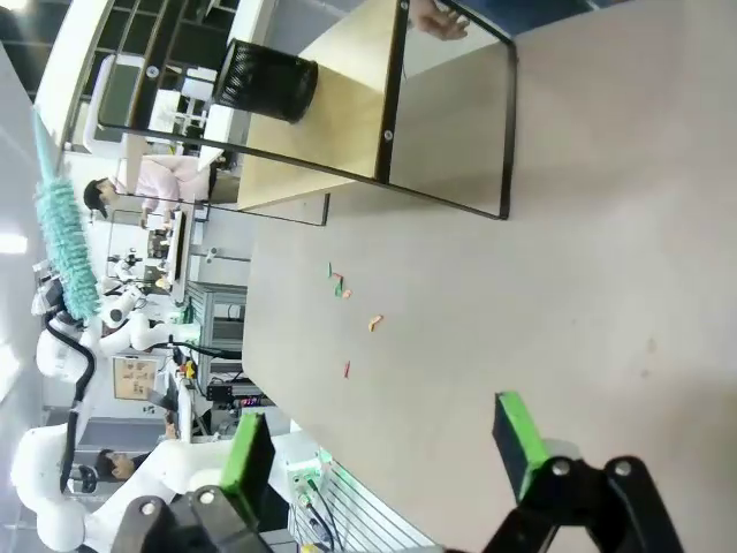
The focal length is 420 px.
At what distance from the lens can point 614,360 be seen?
292mm

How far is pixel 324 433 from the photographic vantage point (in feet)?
2.214

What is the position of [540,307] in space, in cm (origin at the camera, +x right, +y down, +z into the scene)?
(15.7, 2.0, 35.9)

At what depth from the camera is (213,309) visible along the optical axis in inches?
91.22

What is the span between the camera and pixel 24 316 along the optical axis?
3907 mm

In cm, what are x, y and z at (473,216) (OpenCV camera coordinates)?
(11.4, -7.5, 43.7)

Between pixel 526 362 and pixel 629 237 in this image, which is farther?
pixel 526 362

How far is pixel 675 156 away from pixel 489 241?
20.9cm

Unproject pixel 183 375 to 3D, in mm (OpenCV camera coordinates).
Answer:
(-1182, 574, 2435)

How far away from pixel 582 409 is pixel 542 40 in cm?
36.6

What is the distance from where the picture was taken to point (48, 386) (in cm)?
477.3

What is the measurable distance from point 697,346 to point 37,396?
664.4 cm

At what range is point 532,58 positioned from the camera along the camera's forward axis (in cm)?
37.2

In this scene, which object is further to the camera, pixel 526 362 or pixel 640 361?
pixel 526 362

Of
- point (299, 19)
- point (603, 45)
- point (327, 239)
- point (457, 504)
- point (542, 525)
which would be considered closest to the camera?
point (542, 525)

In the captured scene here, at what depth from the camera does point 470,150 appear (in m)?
0.447

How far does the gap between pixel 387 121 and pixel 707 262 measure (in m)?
0.269

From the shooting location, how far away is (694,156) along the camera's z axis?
237 mm

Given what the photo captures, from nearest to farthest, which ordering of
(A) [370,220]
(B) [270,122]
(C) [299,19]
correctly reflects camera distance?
(B) [270,122], (A) [370,220], (C) [299,19]

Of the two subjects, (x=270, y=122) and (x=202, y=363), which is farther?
(x=202, y=363)

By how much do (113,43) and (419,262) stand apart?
6.346 metres

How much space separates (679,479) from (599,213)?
0.229 meters

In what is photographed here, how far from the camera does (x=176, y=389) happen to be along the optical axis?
102.83 inches
